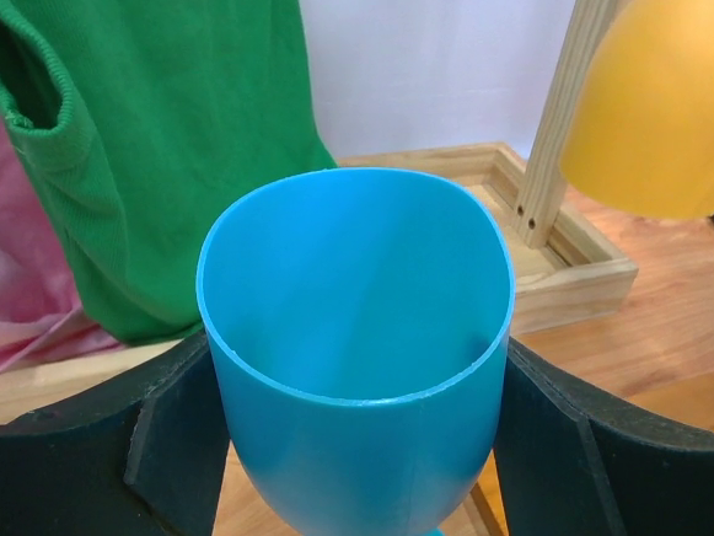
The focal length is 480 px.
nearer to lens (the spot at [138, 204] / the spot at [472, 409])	the spot at [472, 409]
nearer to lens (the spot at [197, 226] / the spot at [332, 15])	the spot at [197, 226]
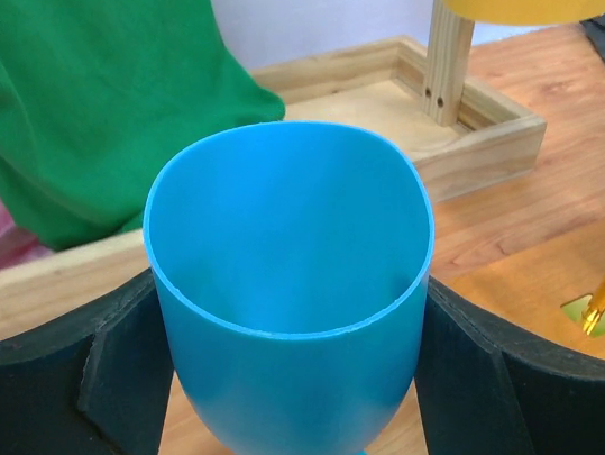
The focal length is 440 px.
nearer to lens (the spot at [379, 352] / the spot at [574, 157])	the spot at [379, 352]
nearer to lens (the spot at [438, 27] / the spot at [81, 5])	the spot at [81, 5]
